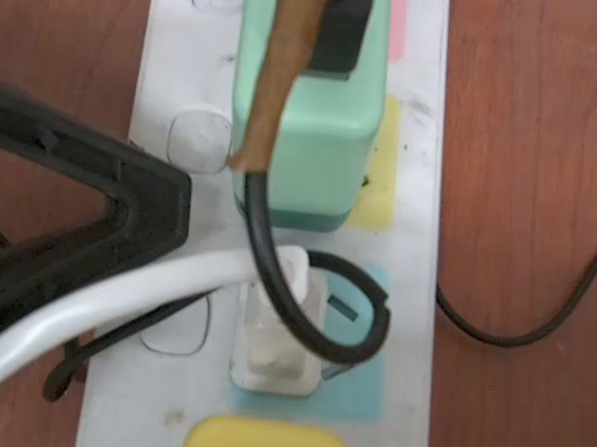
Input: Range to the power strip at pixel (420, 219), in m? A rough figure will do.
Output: About 0.17m.
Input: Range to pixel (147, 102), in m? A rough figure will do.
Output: About 0.18m.
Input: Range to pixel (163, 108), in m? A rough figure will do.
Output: About 0.18m.
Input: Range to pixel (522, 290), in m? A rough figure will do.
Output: About 0.17m.
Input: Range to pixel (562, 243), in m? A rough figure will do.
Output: About 0.18m.
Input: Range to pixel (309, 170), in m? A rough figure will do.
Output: About 0.14m.
